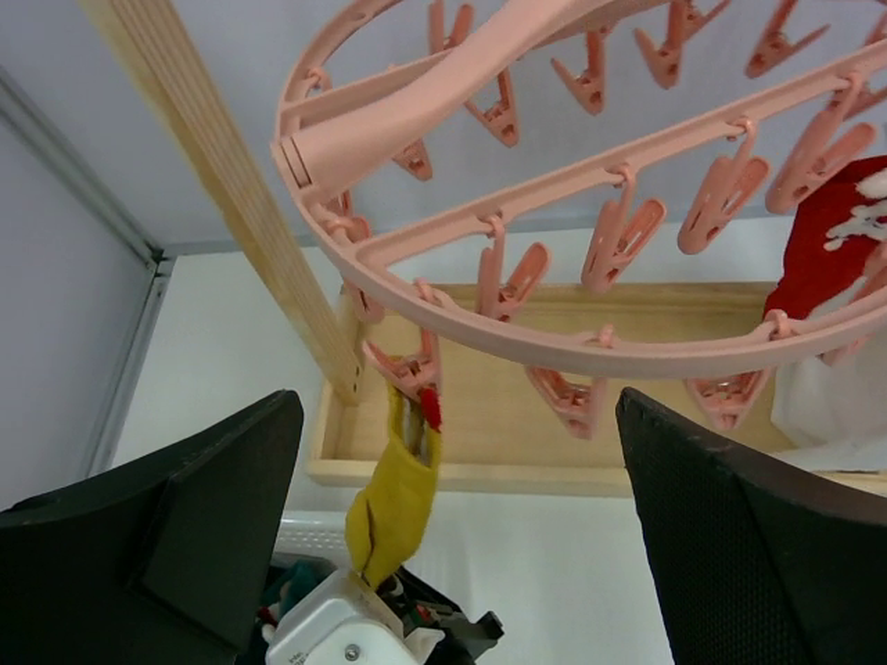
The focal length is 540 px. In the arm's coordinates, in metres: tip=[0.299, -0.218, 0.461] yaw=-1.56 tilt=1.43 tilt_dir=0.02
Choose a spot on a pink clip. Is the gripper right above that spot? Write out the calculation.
Pink clip: pixel (417, 376)
Where the gripper would land: (491, 596)
Gap right in the image ≈ -0.022 m
Gap up in the image ≈ 0.045 m
Image right, in the arm's axes = (cos(yaw), sin(yaw)) = (cos(-1.56), sin(-1.56)) = (0.011, -1.000)
Image up, in the arm's axes = (-sin(yaw), cos(yaw)) = (1.000, 0.011)
Move = gap right × image right + gap up × image up = -0.022 × (0.011, -1.000) + 0.045 × (1.000, 0.011) = (0.045, 0.022) m
New position = tip + move = (0.299, -0.218) + (0.045, 0.022) = (0.344, -0.196) m
Length of the move = √(0.045² + 0.022²) = 0.050 m
Lined up (within 0.02 m)? 0.050 ≥ 0.02, so no
